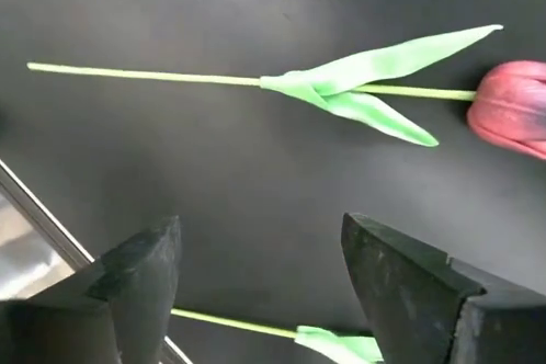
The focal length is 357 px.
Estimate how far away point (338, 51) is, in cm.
20.2
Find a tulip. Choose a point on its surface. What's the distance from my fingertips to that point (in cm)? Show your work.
Where the fingertips would meet: at (269, 227), depth ≈ 10.9 cm
Tulip: at (525, 107), depth ≈ 17.2 cm
Forward = object depth - fingertip depth = 17.2 - 10.9 = 6.3 cm
Right of the fingertips ≈ 13.1 cm
Down from the fingertips ≈ -4.7 cm
Straight-line distance = √(forward² + right² + down²) = √(6.3² + 13.1² + (-4.7)²) = 15.3 cm
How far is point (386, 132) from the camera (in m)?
0.196
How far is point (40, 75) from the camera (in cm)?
26.3
